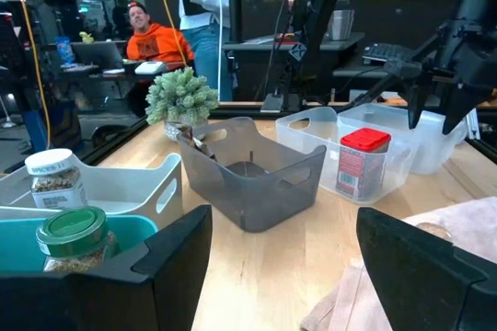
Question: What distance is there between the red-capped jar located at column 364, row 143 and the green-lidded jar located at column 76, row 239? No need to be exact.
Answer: 0.34 m

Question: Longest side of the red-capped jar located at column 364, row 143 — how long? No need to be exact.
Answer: 0.10 m

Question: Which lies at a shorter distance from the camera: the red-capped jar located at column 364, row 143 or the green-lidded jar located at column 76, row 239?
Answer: The green-lidded jar

